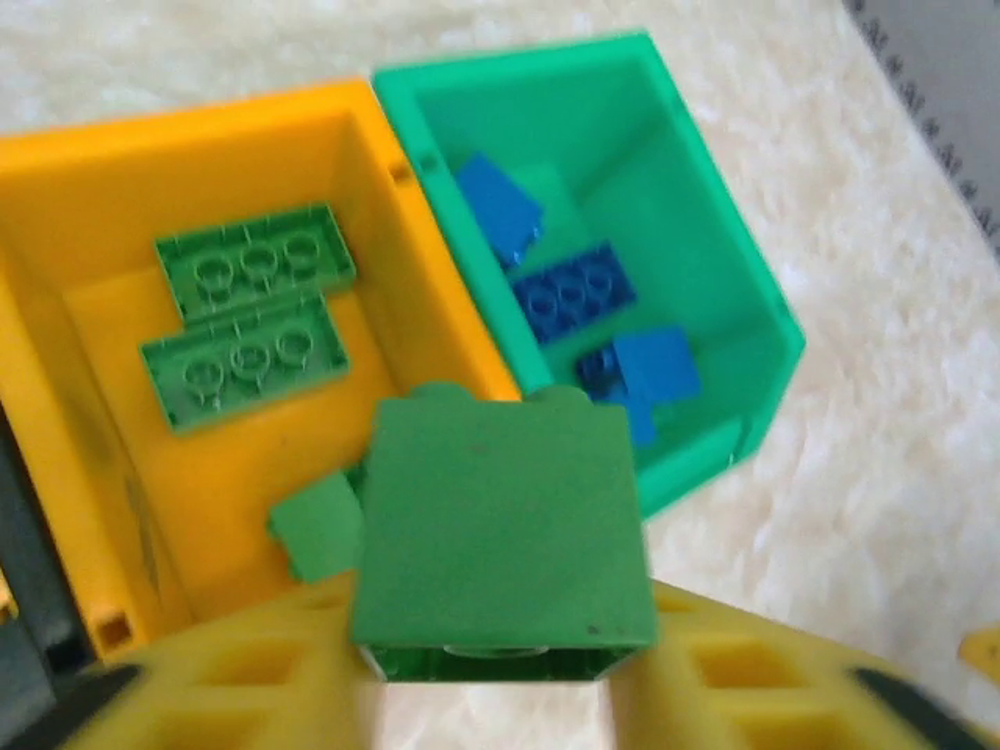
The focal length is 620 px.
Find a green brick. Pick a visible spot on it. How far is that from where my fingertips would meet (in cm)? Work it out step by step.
Where the fingertips would meet: pixel (495, 604), depth ≈ 9.4 cm
Green brick: pixel (500, 532), depth ≈ 7.0 cm
Forward = object depth - fingertip depth = 7.0 - 9.4 = -2.4 cm
Right of the fingertips ≈ 0.0 cm
Down from the fingertips ≈ -1.7 cm
Straight-line distance = √(forward² + right² + down²) = √((-2.4)² + 0.0² + (-1.7)²) = 2.9 cm
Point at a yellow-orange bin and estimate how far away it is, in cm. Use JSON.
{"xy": [188, 141], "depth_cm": 17.0}
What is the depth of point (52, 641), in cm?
13.2
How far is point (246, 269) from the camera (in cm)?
21.8
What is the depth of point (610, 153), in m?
0.27
